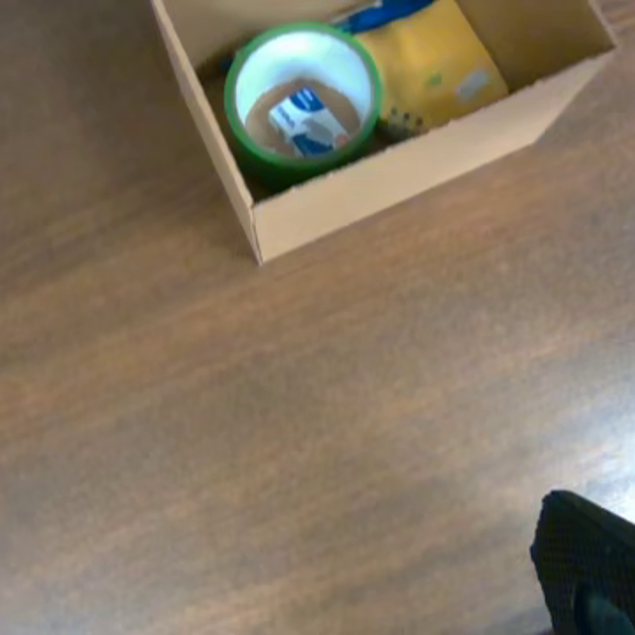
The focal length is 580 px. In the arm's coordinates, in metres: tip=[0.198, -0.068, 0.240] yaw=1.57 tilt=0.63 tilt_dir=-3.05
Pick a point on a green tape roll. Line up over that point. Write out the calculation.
Green tape roll: at (300, 52)
Where the gripper would land: (289, 446)
Gap right in the picture: about 0.006 m
Gap up in the picture: about 0.233 m
Picture right, in the arm's axes = (cos(yaw), sin(yaw)) = (cos(1.57), sin(1.57)) = (0.001, 1.000)
Picture up, in the arm's axes = (-sin(yaw), cos(yaw)) = (-1.000, 0.001)
Move = gap right * picture right + gap up * picture up = 0.006 * (0.001, 1.000) + 0.233 * (-1.000, 0.001) = (-0.233, 0.006) m
Target = tip + move = (0.198, -0.068) + (-0.233, 0.006) = (-0.035, -0.062) m
Distance to move = sqrt((-0.233)^2 + 0.006^2) = 0.233 m
Lined up to begin with (within 0.02 m)? 0.233 >= 0.02, so no
